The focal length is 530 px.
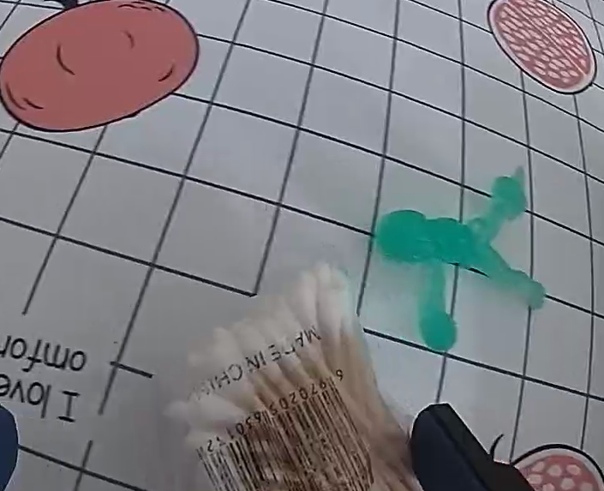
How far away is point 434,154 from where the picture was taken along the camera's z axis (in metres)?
0.175

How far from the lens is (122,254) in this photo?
0.456 feet

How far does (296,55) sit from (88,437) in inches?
5.60

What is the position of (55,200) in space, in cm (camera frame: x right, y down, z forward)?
(-7.1, -1.4, 14.1)

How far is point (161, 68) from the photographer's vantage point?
0.547ft

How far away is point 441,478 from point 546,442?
70mm

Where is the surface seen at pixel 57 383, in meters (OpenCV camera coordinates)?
(-0.062, 0.036, 0.122)

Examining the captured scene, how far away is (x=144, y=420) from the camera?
0.406ft

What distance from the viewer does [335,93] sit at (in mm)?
176

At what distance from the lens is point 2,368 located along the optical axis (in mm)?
120

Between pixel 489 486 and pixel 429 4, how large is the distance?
0.638 feet

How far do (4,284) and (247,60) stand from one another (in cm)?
10.9

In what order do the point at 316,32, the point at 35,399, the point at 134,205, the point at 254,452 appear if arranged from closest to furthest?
1. the point at 254,452
2. the point at 35,399
3. the point at 134,205
4. the point at 316,32

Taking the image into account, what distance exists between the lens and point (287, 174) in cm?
16.0

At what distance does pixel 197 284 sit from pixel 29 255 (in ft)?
0.160

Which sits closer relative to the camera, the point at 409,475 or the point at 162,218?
the point at 409,475

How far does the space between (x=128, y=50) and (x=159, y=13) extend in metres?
0.022

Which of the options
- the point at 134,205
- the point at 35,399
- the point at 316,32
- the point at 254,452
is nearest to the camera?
the point at 254,452

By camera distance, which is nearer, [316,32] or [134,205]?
[134,205]

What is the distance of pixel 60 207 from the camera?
14.0 centimetres

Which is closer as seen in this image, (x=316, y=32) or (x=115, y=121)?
(x=115, y=121)

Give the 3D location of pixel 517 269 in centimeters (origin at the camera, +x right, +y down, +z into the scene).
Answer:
(7.2, 0.7, 16.5)

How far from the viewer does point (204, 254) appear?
0.144 metres
